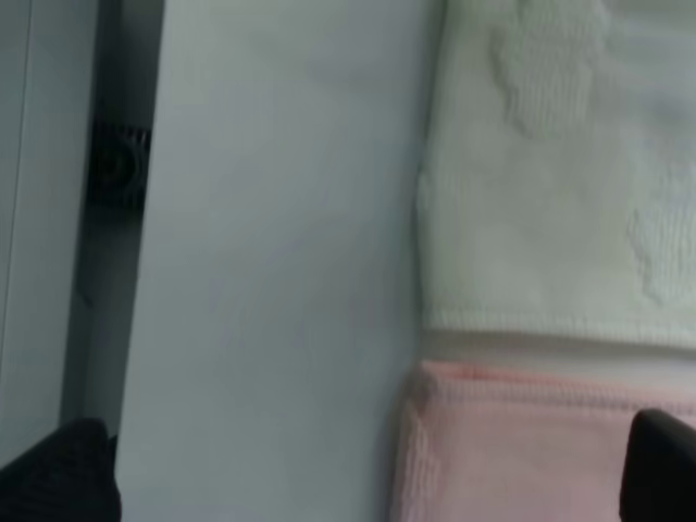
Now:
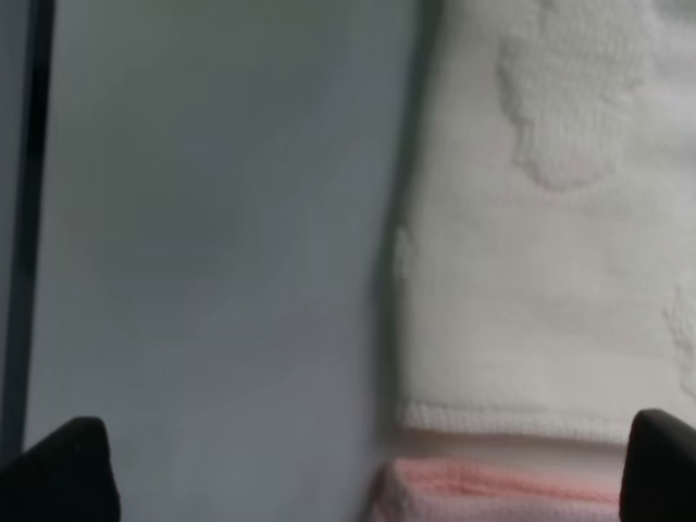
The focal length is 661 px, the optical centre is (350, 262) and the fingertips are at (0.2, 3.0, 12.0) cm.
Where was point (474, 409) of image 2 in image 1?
[482, 312]
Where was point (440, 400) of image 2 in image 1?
[456, 305]
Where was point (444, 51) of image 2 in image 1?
[449, 41]
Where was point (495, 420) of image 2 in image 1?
[498, 320]
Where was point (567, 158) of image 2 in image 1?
[544, 114]
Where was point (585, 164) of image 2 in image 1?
[558, 119]
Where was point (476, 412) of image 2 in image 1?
[484, 314]
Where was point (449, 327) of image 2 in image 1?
[461, 247]
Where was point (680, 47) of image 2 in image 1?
[623, 31]
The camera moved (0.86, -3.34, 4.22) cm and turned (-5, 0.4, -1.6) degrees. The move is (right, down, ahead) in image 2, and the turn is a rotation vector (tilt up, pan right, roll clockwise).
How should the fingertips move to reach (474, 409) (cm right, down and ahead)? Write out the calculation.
Match in image 1: (482, 312)
Lens distortion: small
Without the rotation = (482, 312) rotated by (5, -0.4, 1.6) degrees = (476, 258)
Parallax in y = 258 − 409 = -151 px
Pixels from centre = 258 − 262 = -4 px
Depth = (focal length × move down − pixels from centre × move ahead) / parallax = (661 × (-3.34) − (-4) × 4.22) / (-151) = (-2207.74 − (-16.88)) / (-151) = -2190.86 / (-151) = 14.5 cm
Right of the camera = (x − centre x) × depth / focal length = (474 − 350) × 14.5 / 661 = 2.7 cm
Down from the camera = (y − centre y) × depth / focal length = (409 − 262) × 14.5 / 661 = 3.2 cm
Offset = (right, down, depth) − fingertips = (2.7, 3.2, 14.5) − (0.2, 3.0, 12.0) = (2.5, 0.2, 2.5) cm
Would the fingertips close on that exact spot? no
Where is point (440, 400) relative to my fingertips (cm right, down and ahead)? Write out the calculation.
Match in image 1: (456, 305)
Lens distortion: small
Without the rotation = (456, 305) rotated by (5, -0.4, 1.6) degrees = (451, 250)
Parallax in y = 250 − 400 = -150 px
Pixels from centre = 250 − 262 = -12 px
Depth = (focal length × move down − pixels from centre × move ahead) / parallax = (661 × (-3.34) − (-12) × 4.22) / (-150) = (-2207.74 − (-50.64)) / (-150) = -2157.1 / (-150) = 14.4 cm
Right of the camera = (x − centre x) × depth / focal length = (440 − 350) × 14.4 / 661 = 2.0 cm
Down from the camera = (y − centre y) × depth / focal length = (400 − 262) × 14.4 / 661 = 3.0 cm
Offset = (right, down, depth) − fingertips = (2.0, 3.0, 14.4) − (0.2, 3.0, 12.0) = (1.8, 0.0, 2.4) cm
Would the fingertips close on that exact spot? no
